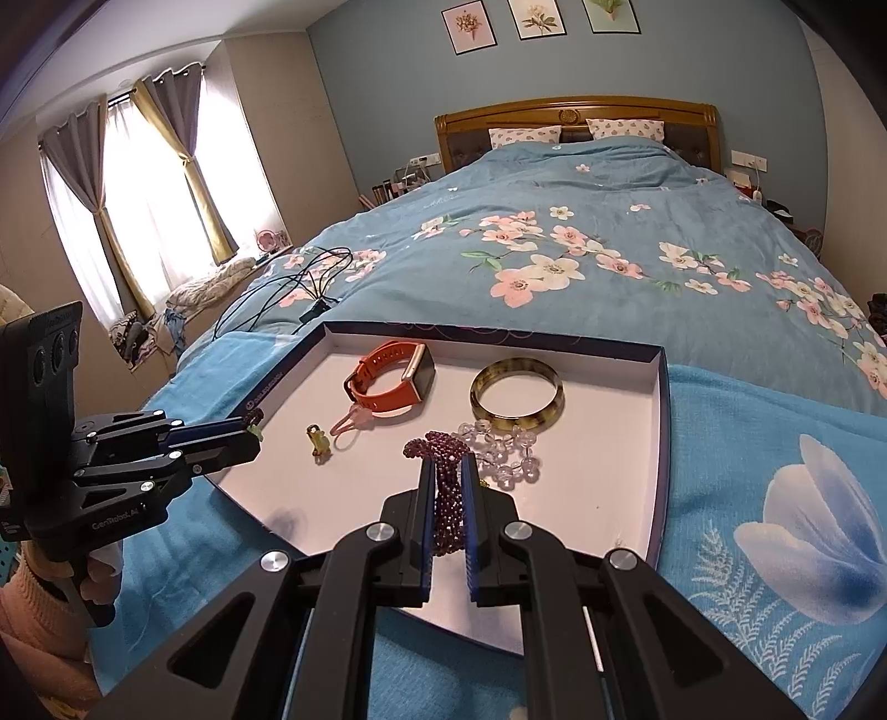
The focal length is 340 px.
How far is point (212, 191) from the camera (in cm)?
174.4
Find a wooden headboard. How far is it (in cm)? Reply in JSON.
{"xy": [565, 113], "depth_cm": 142.3}
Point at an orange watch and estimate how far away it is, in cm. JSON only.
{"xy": [417, 378], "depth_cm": 23.5}
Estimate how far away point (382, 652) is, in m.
0.122
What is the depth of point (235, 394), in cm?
31.1
